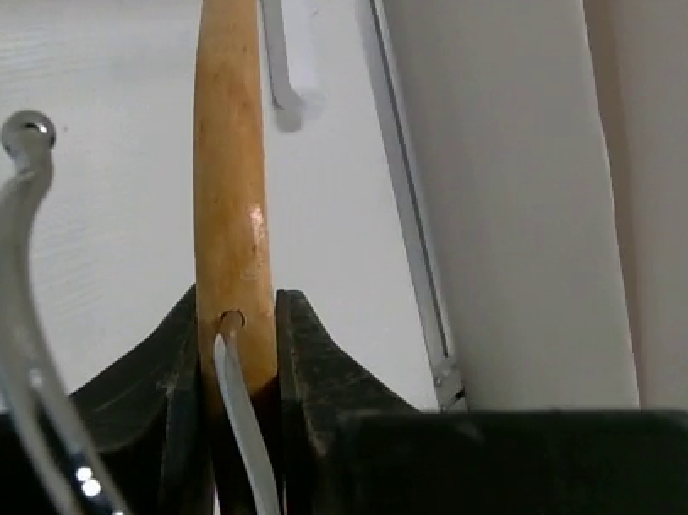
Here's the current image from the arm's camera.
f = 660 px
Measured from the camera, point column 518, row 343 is 0.645 metres away.
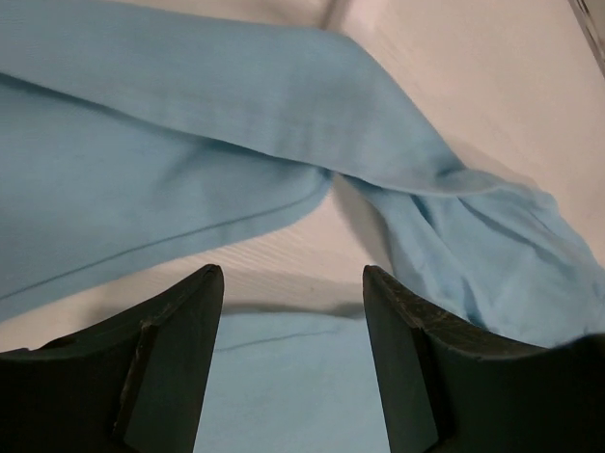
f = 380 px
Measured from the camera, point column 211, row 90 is 0.243 metres away.
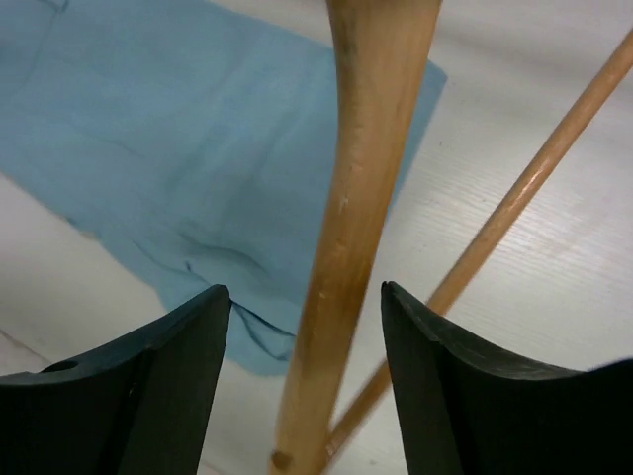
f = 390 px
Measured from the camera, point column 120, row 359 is 0.078 metres away.
